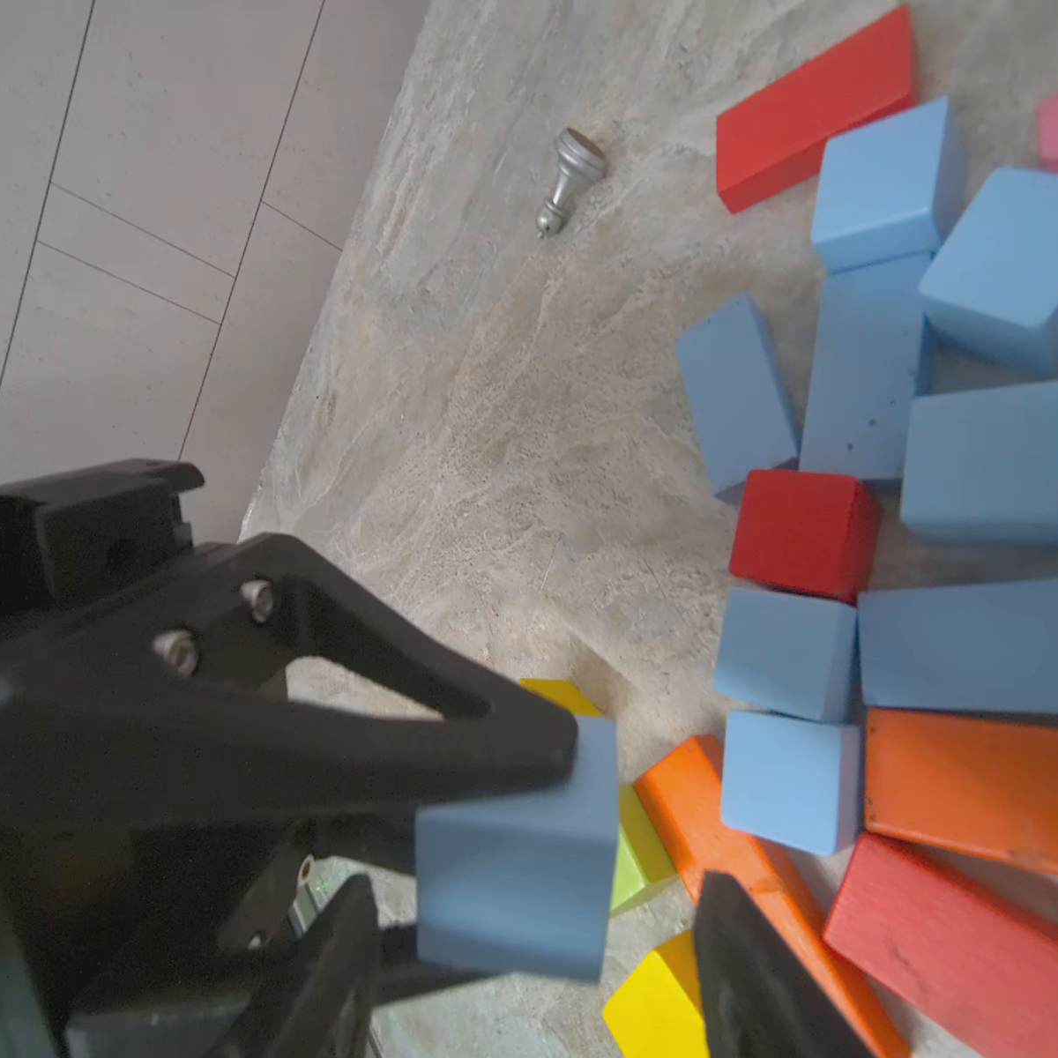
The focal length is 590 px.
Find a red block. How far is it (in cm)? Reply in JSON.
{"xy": [803, 537], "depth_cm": 16.6}
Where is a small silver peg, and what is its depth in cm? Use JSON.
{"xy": [574, 180], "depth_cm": 28.3}
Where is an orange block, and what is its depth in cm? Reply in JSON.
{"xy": [1036, 807], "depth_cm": 13.4}
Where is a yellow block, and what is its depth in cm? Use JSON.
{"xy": [655, 1002], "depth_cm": 17.3}
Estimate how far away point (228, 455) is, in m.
0.563
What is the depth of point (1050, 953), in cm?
12.8
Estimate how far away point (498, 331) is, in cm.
32.5
